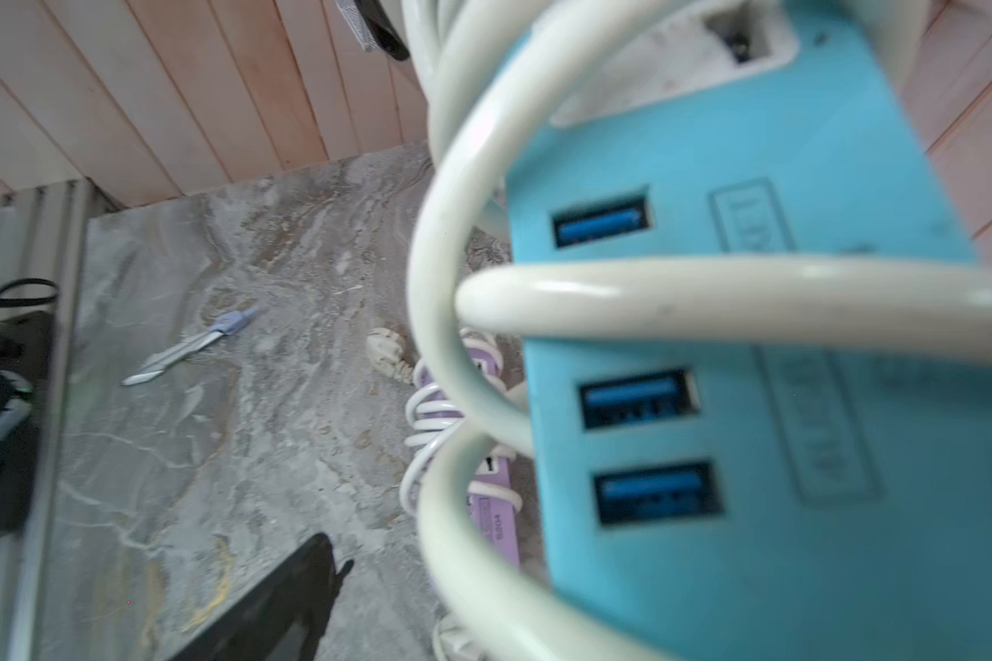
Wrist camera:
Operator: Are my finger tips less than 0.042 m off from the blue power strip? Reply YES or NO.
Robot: NO
